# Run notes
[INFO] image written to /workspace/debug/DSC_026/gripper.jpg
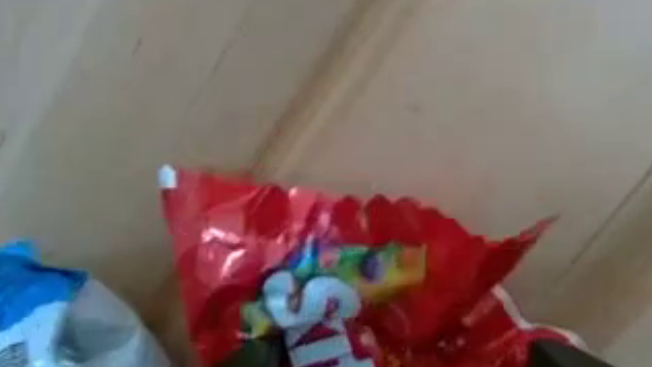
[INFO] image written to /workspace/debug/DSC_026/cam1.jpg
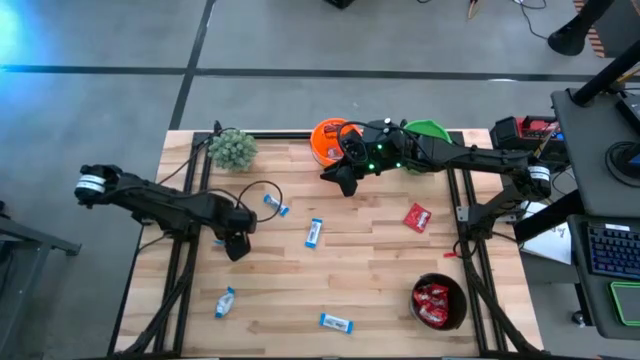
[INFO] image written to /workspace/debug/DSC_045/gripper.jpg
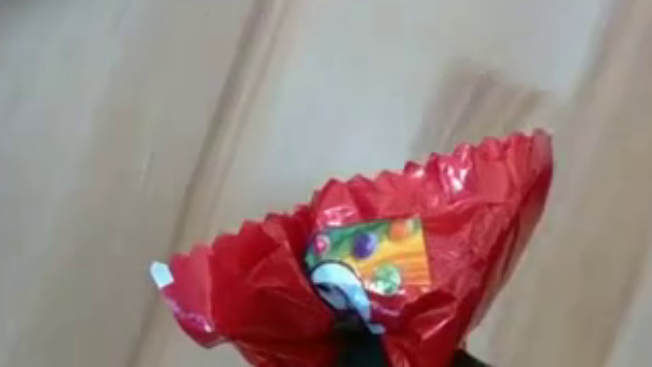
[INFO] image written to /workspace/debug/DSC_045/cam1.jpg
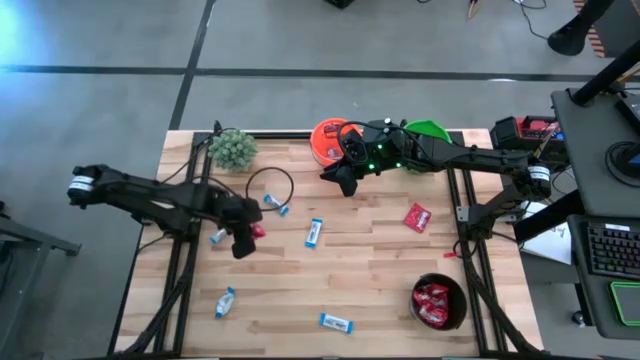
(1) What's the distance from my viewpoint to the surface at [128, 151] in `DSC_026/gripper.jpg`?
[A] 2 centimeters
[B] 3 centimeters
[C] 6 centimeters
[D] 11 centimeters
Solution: [D]
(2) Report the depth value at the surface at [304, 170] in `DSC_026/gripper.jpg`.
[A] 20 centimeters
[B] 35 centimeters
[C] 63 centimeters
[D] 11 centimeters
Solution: [D]
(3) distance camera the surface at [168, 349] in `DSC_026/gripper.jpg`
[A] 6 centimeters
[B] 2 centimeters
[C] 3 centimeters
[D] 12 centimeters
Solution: [D]
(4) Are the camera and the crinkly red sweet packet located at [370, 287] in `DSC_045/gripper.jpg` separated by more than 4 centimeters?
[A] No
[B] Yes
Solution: [B]
